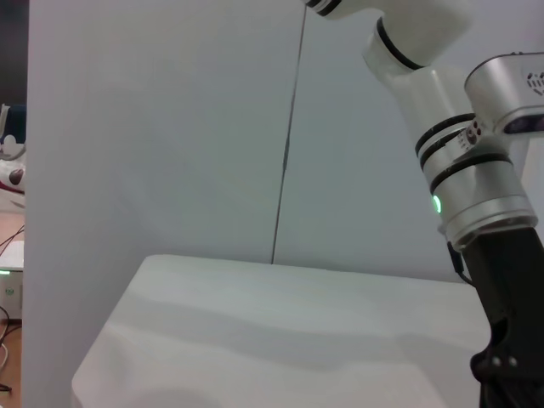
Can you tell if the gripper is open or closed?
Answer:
No, its fingers aren't clearly visible.
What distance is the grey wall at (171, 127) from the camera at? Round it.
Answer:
Roughly 0.77 meters
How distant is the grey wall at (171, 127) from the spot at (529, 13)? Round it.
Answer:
Roughly 0.55 meters
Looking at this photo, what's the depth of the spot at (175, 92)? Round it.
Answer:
Roughly 0.76 meters
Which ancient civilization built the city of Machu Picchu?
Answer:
Machu Picchu was built by the Inca.
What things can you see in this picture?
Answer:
A robot arm, a white tabletop, pale wall panels, and some equipment and cables at the left edge.
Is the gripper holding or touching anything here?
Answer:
Nothing that can be seen.
